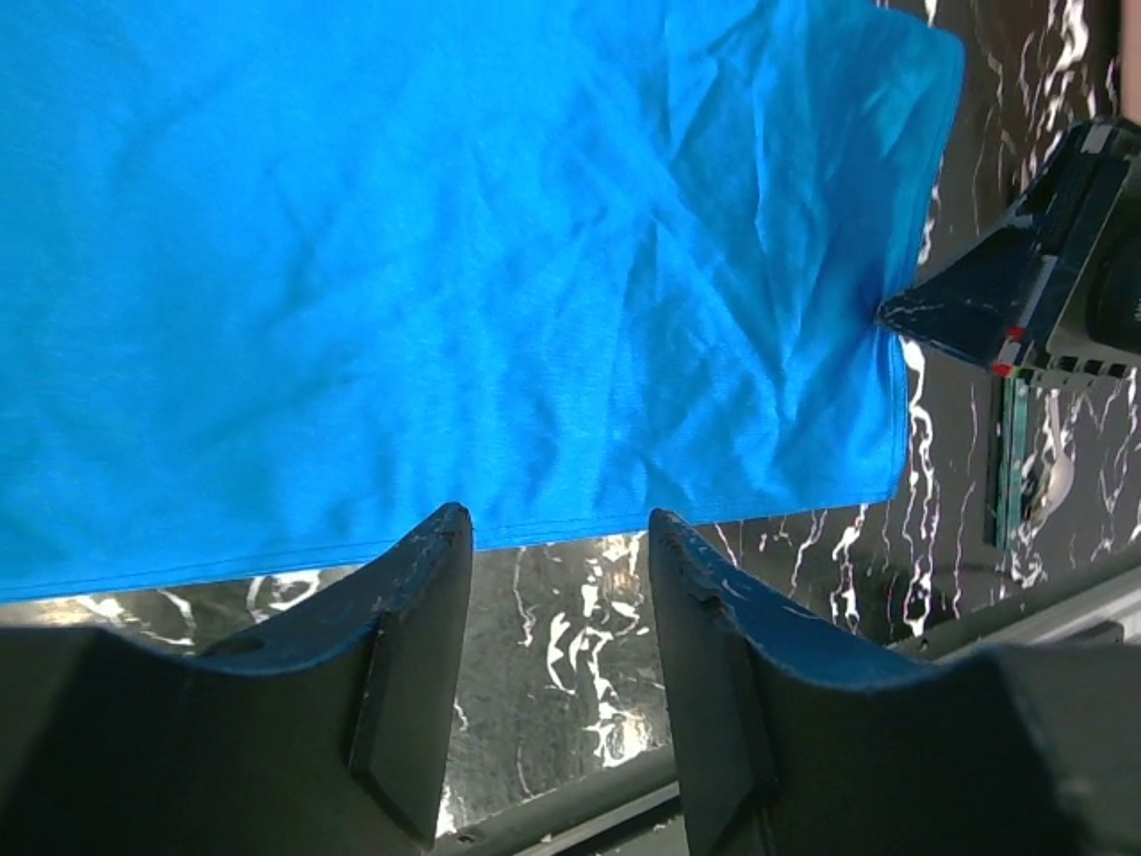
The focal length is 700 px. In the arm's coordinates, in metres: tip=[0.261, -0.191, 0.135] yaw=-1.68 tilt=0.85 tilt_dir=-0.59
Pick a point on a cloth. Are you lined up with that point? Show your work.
Cloth: pixel (353, 266)
Going straight down, the gripper lands at: (410, 444)
Error right in the image ≈ -0.019 m
Error up in the image ≈ 0.063 m
Image right, in the arm's axes = (cos(yaw), sin(yaw)) = (cos(-1.68), sin(-1.68)) = (-0.109, -0.994)
Image up, in the arm's axes = (-sin(yaw), cos(yaw)) = (0.994, -0.109)
Move = error right × image right + error up × image up = -0.019 × (-0.109, -0.994) + 0.063 × (0.994, -0.109) = (0.065, 0.012) m
Goal = tip + move = (0.261, -0.191) + (0.065, 0.012) = (0.326, -0.179) m
Distance to move = √(0.065² + 0.012²) = 0.066 m
Lined up (within 0.02 m)? 0.066 ≥ 0.02, so no
